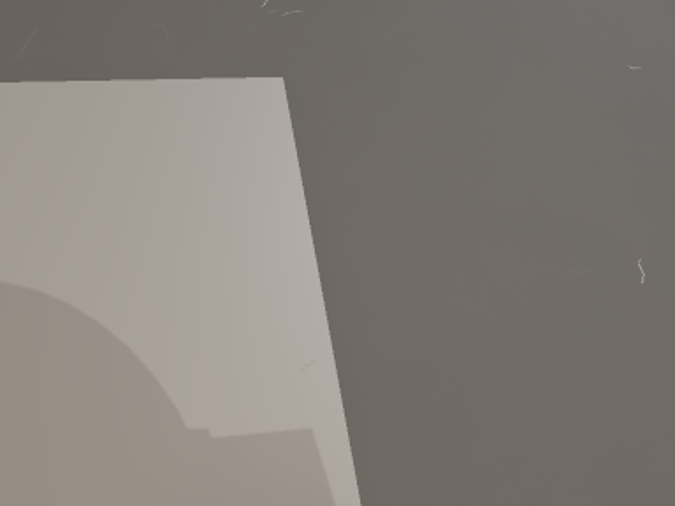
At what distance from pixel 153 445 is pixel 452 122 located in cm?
12.5

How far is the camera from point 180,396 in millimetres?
188

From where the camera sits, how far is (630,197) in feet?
0.78

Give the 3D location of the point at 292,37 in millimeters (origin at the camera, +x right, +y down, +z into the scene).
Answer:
(-13, -64, 248)

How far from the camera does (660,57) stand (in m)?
0.27

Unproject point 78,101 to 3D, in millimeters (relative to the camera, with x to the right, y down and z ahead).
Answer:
(-68, -40, 224)

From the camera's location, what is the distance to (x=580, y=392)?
204 mm

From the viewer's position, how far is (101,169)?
0.21 metres

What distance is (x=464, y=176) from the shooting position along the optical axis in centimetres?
23.2

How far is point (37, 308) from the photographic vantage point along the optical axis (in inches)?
7.65

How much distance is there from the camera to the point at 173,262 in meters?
0.20

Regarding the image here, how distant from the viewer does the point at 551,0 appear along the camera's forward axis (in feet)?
0.89

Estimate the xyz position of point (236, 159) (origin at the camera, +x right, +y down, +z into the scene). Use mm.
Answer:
(-27, -25, 222)
